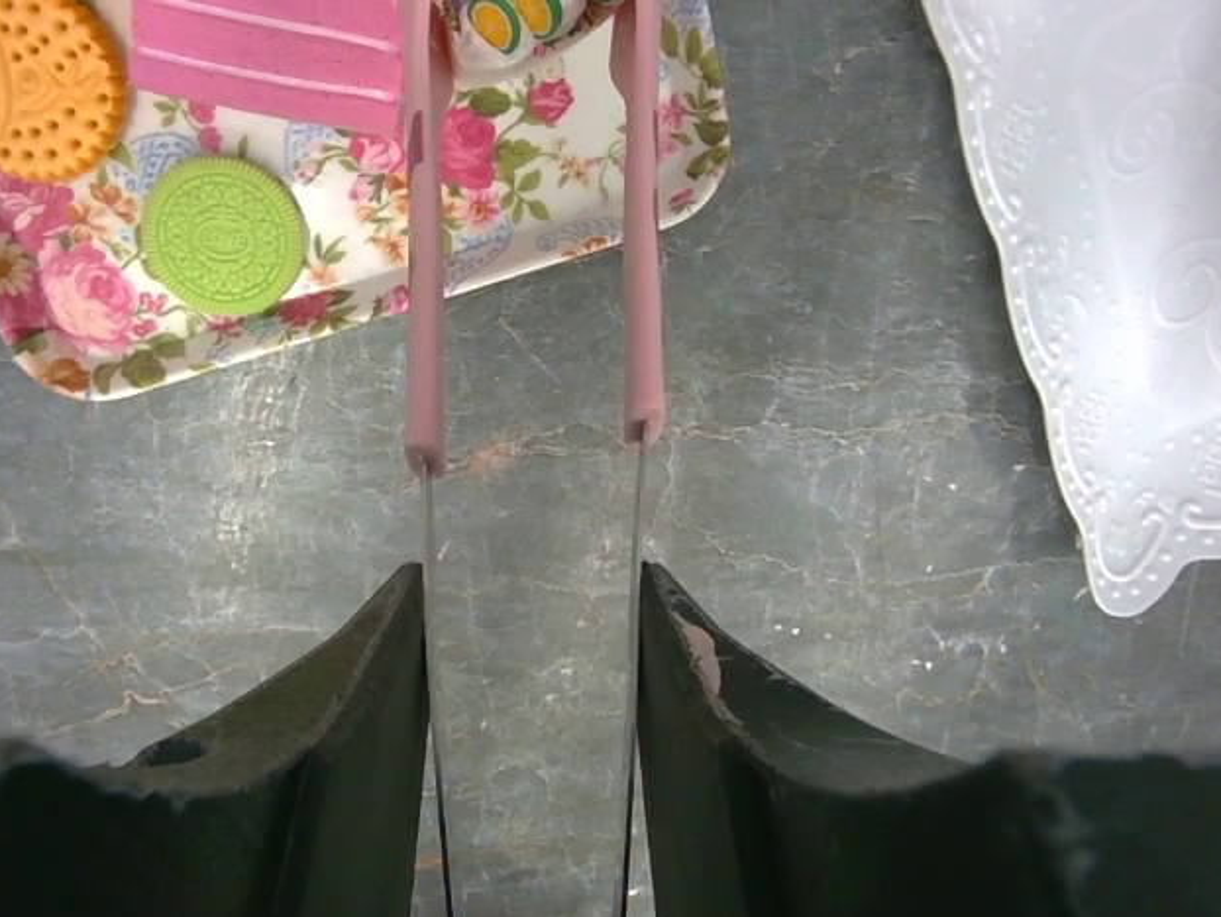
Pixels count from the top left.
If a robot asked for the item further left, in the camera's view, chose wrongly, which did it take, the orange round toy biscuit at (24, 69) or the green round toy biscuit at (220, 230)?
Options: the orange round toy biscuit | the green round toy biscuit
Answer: the green round toy biscuit
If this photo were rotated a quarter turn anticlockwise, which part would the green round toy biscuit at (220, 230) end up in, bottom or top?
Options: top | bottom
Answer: bottom
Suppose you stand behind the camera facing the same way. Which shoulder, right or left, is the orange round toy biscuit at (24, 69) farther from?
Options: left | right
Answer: right
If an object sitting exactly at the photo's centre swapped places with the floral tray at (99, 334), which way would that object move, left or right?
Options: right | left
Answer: left
